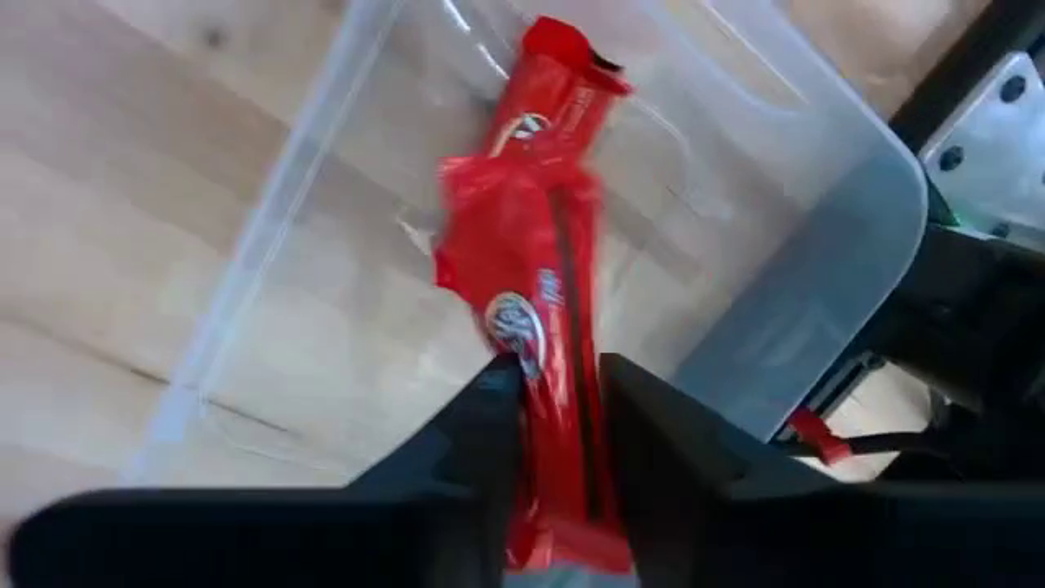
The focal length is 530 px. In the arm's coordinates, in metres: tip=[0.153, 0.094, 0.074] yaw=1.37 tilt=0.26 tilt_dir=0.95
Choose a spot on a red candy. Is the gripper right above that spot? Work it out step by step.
Red candy: at (547, 353)
Going straight down, the gripper lands at: (572, 386)
Error right in the picture ~ -0.009 m
Error up in the picture ~ 0.016 m
Picture right, in the arm's axes = (cos(yaw), sin(yaw)) = (cos(1.37), sin(1.37)) = (0.199, 0.980)
Picture up, in the arm's axes = (-sin(yaw), cos(yaw)) = (-0.980, 0.199)
Move = error right * picture right + error up * picture up = -0.009 * (0.199, 0.980) + 0.016 * (-0.980, 0.199) = (-0.017, -0.006) m
Goal = tip + move = (0.153, 0.094) + (-0.017, -0.006) = (0.136, 0.088) m
Length of the move = sqrt((-0.017)**2 + (-0.006)**2) = 0.018 m
Lined up (within 0.02 m)? 0.018 < 0.02, so yes
